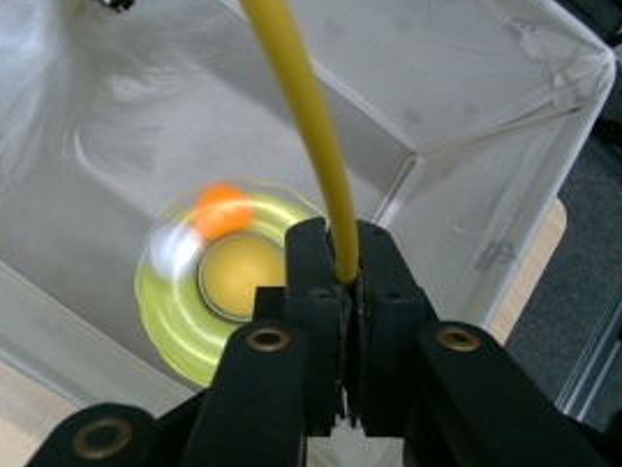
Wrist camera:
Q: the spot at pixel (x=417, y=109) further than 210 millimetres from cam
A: Yes.
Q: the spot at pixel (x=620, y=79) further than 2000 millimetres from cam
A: No.
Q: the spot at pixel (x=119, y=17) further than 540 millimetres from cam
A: No.
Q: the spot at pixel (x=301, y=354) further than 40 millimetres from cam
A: Yes.
